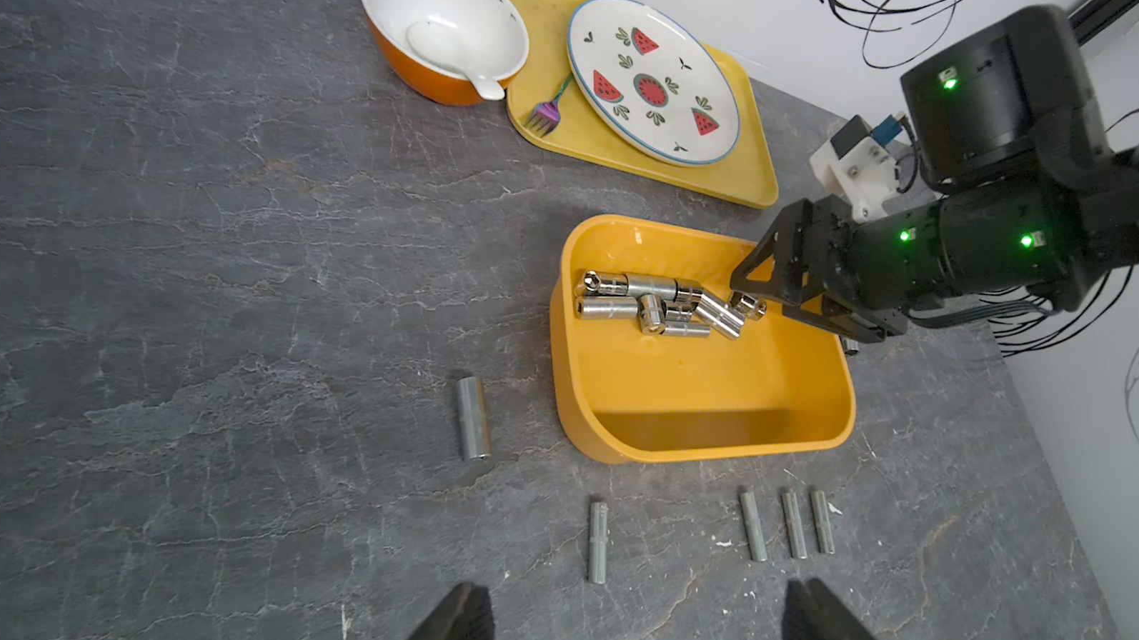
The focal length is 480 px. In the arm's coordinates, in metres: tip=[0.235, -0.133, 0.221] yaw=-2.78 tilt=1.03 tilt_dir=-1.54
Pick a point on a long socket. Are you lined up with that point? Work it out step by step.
Long socket: pixel (595, 507)
Going straight down, the gripper lands at: (450, 600)
Gap right in the picture ≈ 0.082 m
Gap up in the picture ≈ 0.049 m
Picture right, in the arm's axes = (cos(yaw), sin(yaw)) = (cos(-2.78), sin(-2.78)) = (-0.935, -0.354)
Picture up, in the arm's axes = (-sin(yaw), cos(yaw)) = (0.354, -0.935)
Move = gap right · picture right + gap up · picture up = 0.082 · (-0.935, -0.354) + 0.049 · (0.354, -0.935) = (-0.059, -0.075) m
New position = tip + move = (0.235, -0.133) + (-0.059, -0.075) = (0.176, -0.208) m
Distance to move = √((-0.059)² + (-0.075)²) = 0.095 m
Lined up (within 0.02 m)? 0.095 ≥ 0.02, so no
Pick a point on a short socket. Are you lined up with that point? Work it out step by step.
Short socket: pixel (591, 308)
Going straight down, the gripper lands at: (450, 600)
Gap right in the picture ≈ 0.069 m
Gap up in the picture ≈ 0.181 m
Picture right, in the arm's axes = (cos(yaw), sin(yaw)) = (cos(-2.78), sin(-2.78)) = (-0.935, -0.354)
Picture up, in the arm's axes = (-sin(yaw), cos(yaw)) = (0.354, -0.935)
Move = gap right · picture right + gap up · picture up = 0.069 · (-0.935, -0.354) + 0.181 · (0.354, -0.935) = (0.000, -0.194) m
New position = tip + move = (0.235, -0.133) + (0.000, -0.194) = (0.235, -0.327) m
Distance to move = √(0.000² + (-0.194)²) = 0.194 m
Lined up (within 0.02 m)? 0.194 ≥ 0.02, so no
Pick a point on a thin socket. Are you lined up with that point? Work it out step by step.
Thin socket: pixel (476, 444)
Going straight down, the gripper lands at: (450, 600)
Gap right in the picture ≈ 0.001 m
Gap up in the picture ≈ 0.078 m
Picture right, in the arm's axes = (cos(yaw), sin(yaw)) = (cos(-2.78), sin(-2.78)) = (-0.935, -0.354)
Picture up, in the arm's axes = (-sin(yaw), cos(yaw)) = (0.354, -0.935)
Move = gap right · picture right + gap up · picture up = 0.001 · (-0.935, -0.354) + 0.078 · (0.354, -0.935) = (0.027, -0.073) m
New position = tip + move = (0.235, -0.133) + (0.027, -0.073) = (0.262, -0.206) m
Distance to move = √(0.027² + (-0.073)²) = 0.078 m
Lined up (within 0.02 m)? 0.078 ≥ 0.02, so no
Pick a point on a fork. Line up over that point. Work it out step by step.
Fork: pixel (543, 120)
Going straight down, the gripper lands at: (450, 600)
Gap right in the picture ≈ 0.019 m
Gap up in the picture ≈ 0.352 m
Picture right, in the arm's axes = (cos(yaw), sin(yaw)) = (cos(-2.78), sin(-2.78)) = (-0.935, -0.354)
Picture up, in the arm's axes = (-sin(yaw), cos(yaw)) = (0.354, -0.935)
Move = gap right · picture right + gap up · picture up = 0.019 · (-0.935, -0.354) + 0.352 · (0.354, -0.935) = (0.107, -0.336) m
New position = tip + move = (0.235, -0.133) + (0.107, -0.336) = (0.342, -0.469) m
Distance to move = √(0.107² + (-0.336)²) = 0.353 m
Lined up already (within 0.02 m)? 0.353 ≥ 0.02, so no
